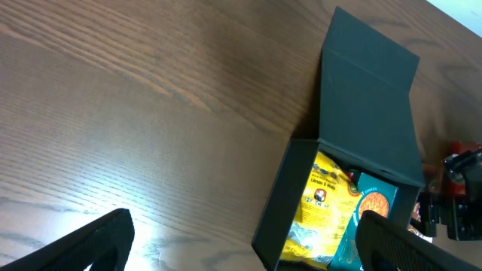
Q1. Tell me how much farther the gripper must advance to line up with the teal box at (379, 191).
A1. 23.8 centimeters

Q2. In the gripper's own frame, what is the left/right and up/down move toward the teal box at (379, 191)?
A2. 21.7 centimeters right, 17.7 centimeters down

